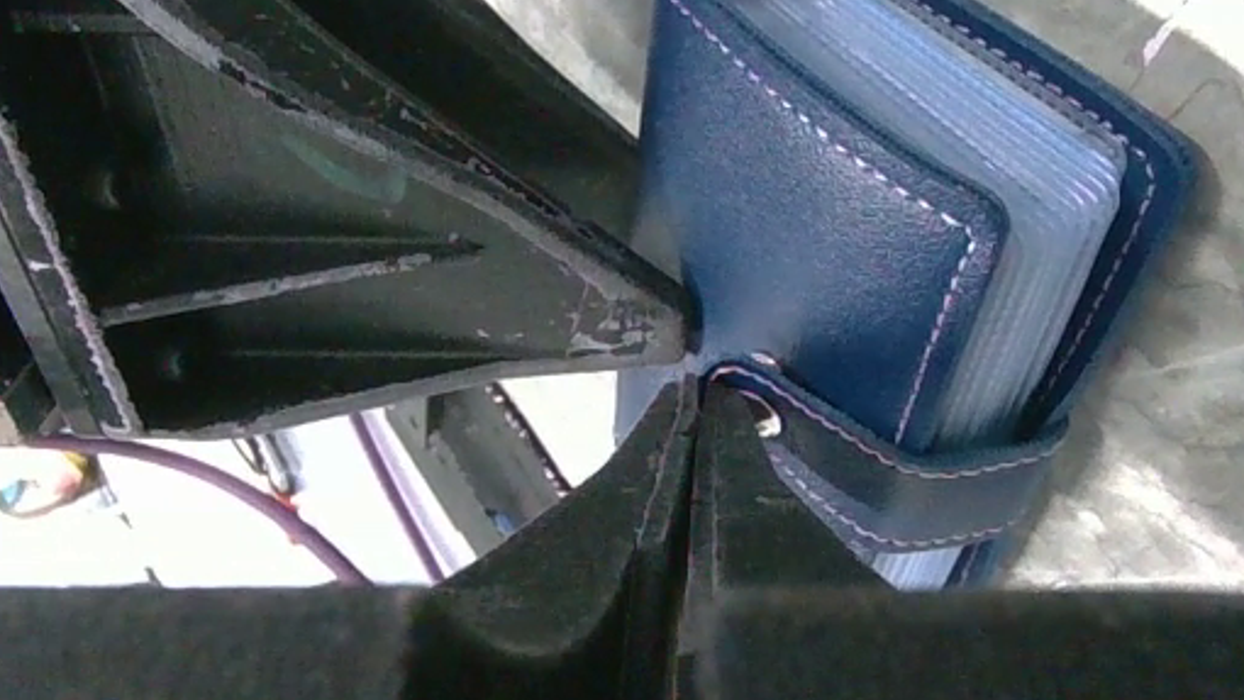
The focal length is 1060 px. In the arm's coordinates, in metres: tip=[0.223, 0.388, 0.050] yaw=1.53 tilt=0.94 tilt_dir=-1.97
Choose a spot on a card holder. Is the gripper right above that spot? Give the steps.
Card holder: at (915, 193)
Going straight down, the gripper lands at: (897, 308)
Offset right in the picture ~ 0.026 m
Offset up in the picture ~ 0.042 m
Picture right, in the arm's axes = (cos(yaw), sin(yaw)) = (cos(1.53), sin(1.53)) = (0.041, 0.999)
Picture up, in the arm's axes = (-sin(yaw), cos(yaw)) = (-0.999, 0.041)
Move = offset right * picture right + offset up * picture up = 0.026 * (0.041, 0.999) + 0.042 * (-0.999, 0.041) = (-0.041, 0.028) m
Target = tip + move = (0.223, 0.388) + (-0.041, 0.028) = (0.182, 0.416) m
Distance to move = sqrt((-0.041)**2 + 0.028**2) = 0.050 m
Lined up (within 0.02 m)? 0.050 >= 0.02, so no
